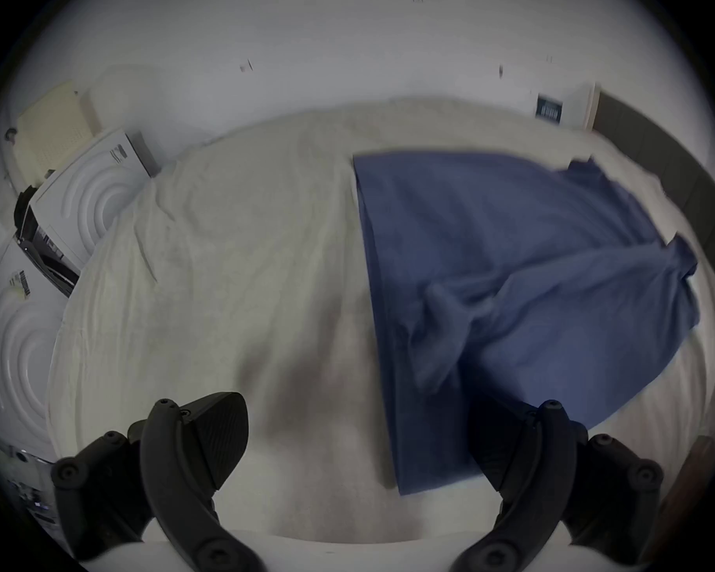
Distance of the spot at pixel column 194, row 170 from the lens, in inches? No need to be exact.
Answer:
16 in
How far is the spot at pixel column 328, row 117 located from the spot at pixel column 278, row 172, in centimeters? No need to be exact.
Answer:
32 cm
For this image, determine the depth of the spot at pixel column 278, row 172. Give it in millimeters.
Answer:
270 mm
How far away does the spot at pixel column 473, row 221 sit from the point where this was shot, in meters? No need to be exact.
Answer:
0.16 m
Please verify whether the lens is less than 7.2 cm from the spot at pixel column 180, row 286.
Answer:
no
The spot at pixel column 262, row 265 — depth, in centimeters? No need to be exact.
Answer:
17 cm
